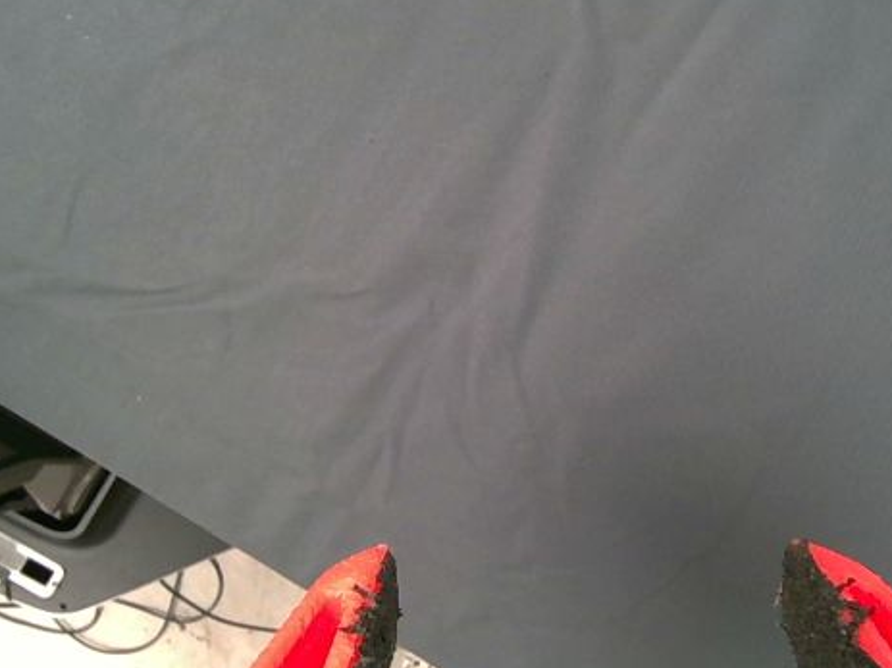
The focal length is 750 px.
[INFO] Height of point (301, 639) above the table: 9.6 inches
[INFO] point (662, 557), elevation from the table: 0.0 inches
